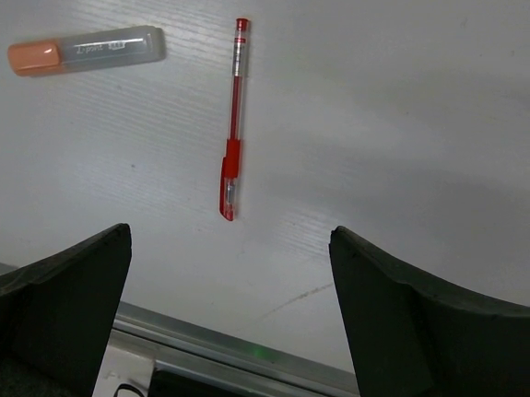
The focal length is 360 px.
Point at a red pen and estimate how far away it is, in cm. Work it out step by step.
Position in the image: (229, 170)
Opposite edges: (226, 218), (243, 18)
Size in the image = √((243 - 226)² + (218 - 18)²) = 201 px
Actual size ≈ 14.8 cm
Depth = focal length · actual size / size in the image = 360 · 14.8 / 201 = 26.5 cm
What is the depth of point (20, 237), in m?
0.337
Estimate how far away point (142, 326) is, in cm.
35.2
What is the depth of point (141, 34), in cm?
25.5
